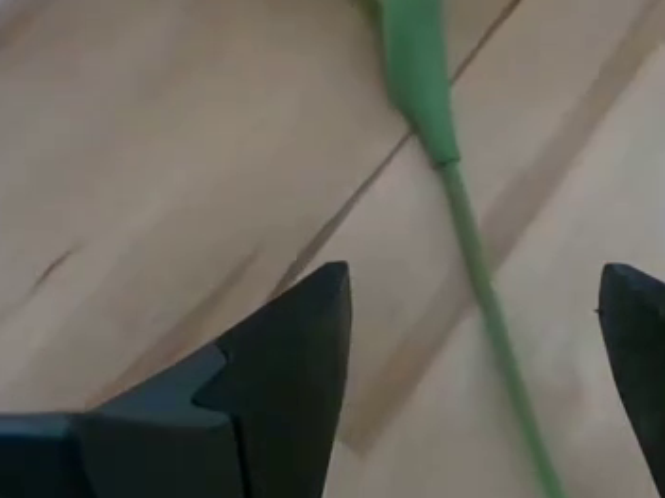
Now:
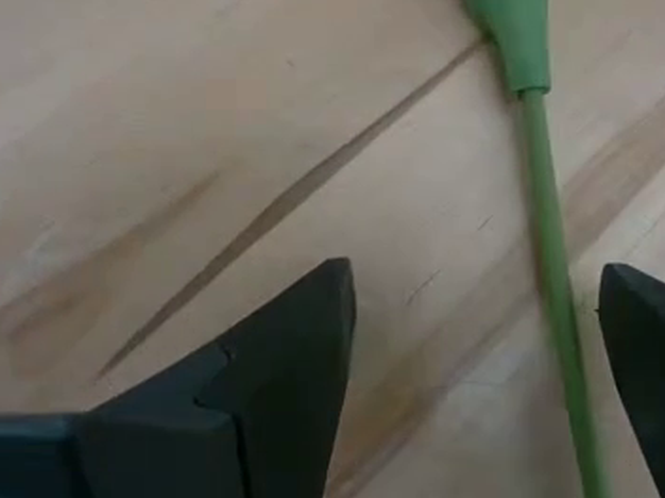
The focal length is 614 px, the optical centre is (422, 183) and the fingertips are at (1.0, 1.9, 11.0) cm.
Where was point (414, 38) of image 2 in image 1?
[367, 138]
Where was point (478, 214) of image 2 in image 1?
[426, 255]
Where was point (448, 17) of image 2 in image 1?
[388, 117]
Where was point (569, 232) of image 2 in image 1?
[488, 258]
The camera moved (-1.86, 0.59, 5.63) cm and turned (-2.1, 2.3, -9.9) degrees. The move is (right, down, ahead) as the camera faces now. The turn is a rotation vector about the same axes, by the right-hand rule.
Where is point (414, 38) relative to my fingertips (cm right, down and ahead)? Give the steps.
Match in image 1: (367, 138)
Lens distortion: small
With the camera's turn undone = (367, 138) rotated by (2.1, -2.3, 9.9) degrees = (353, 104)
Shift in y = 104 − 38 = 66 px
Pixels from centre = 104 − 183 = -79 px
Depth = (focal length × move down − pixels from centre × move ahead) ÷ shift = (614 × 0.59 − (-79) × 5.63) ÷ 66 = (362.26 − (-444.77)) ÷ 66 = 807.03 ÷ 66 = 12.2 cm
Right of the camera = (x − centre x) × depth ÷ focal length = (414 − 422) × 12.2 ÷ 614 = -0.2 cm
Down from the camera = (y − centre y) × depth ÷ focal length = (38 − 183) × 12.2 ÷ 614 = -2.9 cm
From the fingertips = (right, down, depth) − fingertips = (-0.2, -2.9, 12.2) − (1.0, 1.9, 11.0) = (-1.2, -4.8, 1.2) cm
Is that point where the fingertips would close? no
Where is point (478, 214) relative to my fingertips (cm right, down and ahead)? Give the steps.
Match in image 1: (426, 255)
Lens distortion: small
With the camera's turn undone = (426, 255) rotated by (2.1, -2.3, 9.9) degrees = (391, 230)
Shift in x = 391 − 478 = -87 px
Pixels from centre = 391 − 422 = -31 px
Depth = (focal length × move right − pixels from centre × move ahead) ÷ shift = (614 × (-1.86) − (-31) × 5.63) ÷ (-87) = (-1142.04 − (-174.53)) ÷ (-87) = -967.51 ÷ (-87) = 11.1 cm
Right of the camera = (x − centre x) × depth ÷ focal length = (478 − 422) × 11.1 ÷ 614 = 1.0 cm
Down from the camera = (y − centre y) × depth ÷ focal length = (214 − 183) × 11.1 ÷ 614 = 0.6 cm
From the fingertips = (right, down, depth) − fingertips = (1.0, 0.6, 11.1) − (1.0, 1.9, 11.0) = (0.0, -1.3, 0.1) cm
Is that point where the fingertips would close? maybe
